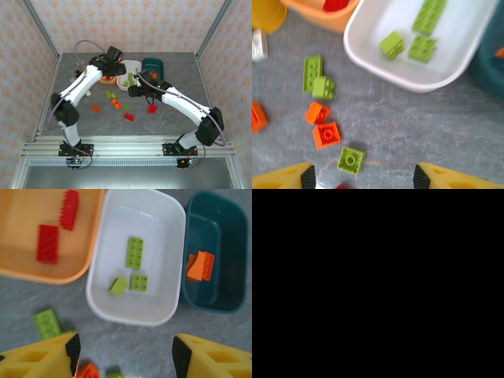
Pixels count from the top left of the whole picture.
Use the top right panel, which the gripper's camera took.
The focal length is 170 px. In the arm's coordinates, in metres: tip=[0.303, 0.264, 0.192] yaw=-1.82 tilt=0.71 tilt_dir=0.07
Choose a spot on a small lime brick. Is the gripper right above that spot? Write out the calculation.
Small lime brick: pixel (351, 160)
Going straight down, the gripper lands at: (395, 153)
Gap right in the image ≈ -0.064 m
Gap up in the image ≈ -0.009 m
Image right, in the arm's axes = (cos(yaw), sin(yaw)) = (cos(-1.82), sin(-1.82)) = (-0.247, -0.969)
Image up, in the arm's axes = (-sin(yaw), cos(yaw)) = (0.969, -0.247)
Move = gap right × image right + gap up × image up = -0.064 × (-0.247, -0.969) + (-0.009) × (0.969, -0.247) = (0.007, 0.064) m
Target = tip + move = (0.303, 0.264) + (0.007, 0.064) = (0.310, 0.328) m
Distance to move = √(0.007² + 0.064²) = 0.064 m
Lined up (within 0.02 m)? 0.064 ≥ 0.02, so no
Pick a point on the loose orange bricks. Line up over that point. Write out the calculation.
Loose orange bricks: pixel (326, 134)
Going straight down, the gripper lands at: (395, 153)
Gap right in the image ≈ -0.103 m
Gap up in the image ≈ 0.028 m
Image right, in the arm's axes = (cos(yaw), sin(yaw)) = (cos(-1.82), sin(-1.82)) = (-0.247, -0.969)
Image up, in the arm's axes = (-sin(yaw), cos(yaw)) = (0.969, -0.247)
Move = gap right × image right + gap up × image up = -0.103 × (-0.247, -0.969) + 0.028 × (0.969, -0.247) = (0.053, 0.093) m
Target = tip + move = (0.303, 0.264) + (0.053, 0.093) = (0.356, 0.357) m
Distance to move = √(0.053² + 0.093²) = 0.107 m
Lined up already (within 0.02 m)? 0.107 ≥ 0.02, so no
